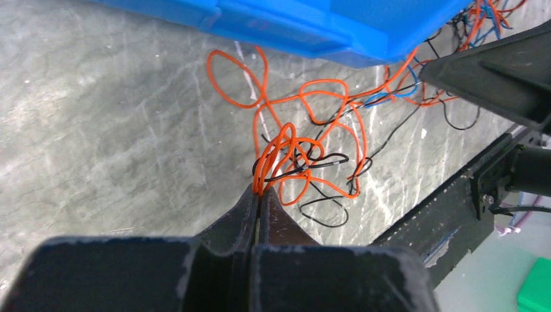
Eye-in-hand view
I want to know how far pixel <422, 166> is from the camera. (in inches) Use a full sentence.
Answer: Along the camera's viewing axis, pixel <422, 166> is 11.7in out.
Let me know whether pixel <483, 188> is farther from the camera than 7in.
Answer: yes
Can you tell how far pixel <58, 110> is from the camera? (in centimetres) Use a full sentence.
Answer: The estimated depth of pixel <58, 110> from the camera is 13.3cm.
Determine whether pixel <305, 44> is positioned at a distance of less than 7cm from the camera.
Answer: no
